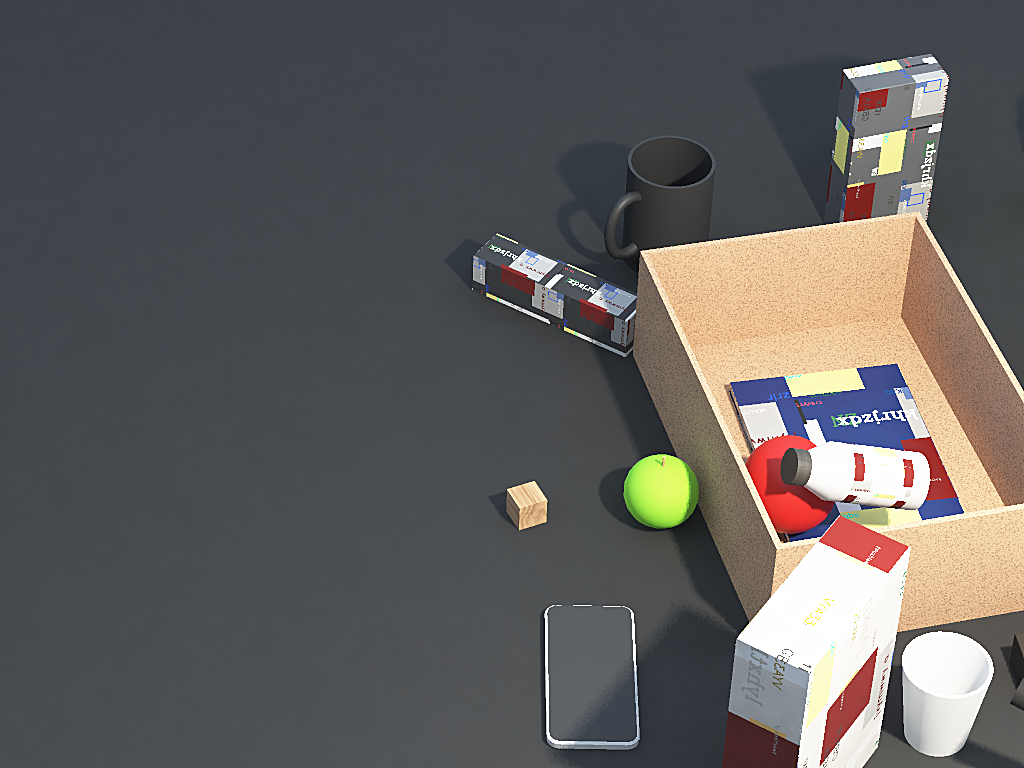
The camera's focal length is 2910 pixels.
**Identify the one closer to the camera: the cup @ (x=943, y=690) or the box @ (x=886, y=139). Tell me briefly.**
The cup is closer.

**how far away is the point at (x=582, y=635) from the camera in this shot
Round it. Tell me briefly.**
It's about 2.3 meters away.

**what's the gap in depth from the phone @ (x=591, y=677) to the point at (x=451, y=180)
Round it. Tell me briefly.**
Estimated 0.5 meters.

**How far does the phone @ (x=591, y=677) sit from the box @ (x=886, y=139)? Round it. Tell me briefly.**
Roughly 0.6 meters.

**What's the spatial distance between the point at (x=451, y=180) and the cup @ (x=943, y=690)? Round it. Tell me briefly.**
Approximately 0.8 meters.

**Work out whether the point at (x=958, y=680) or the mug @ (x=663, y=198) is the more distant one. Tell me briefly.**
The mug @ (x=663, y=198) is further.

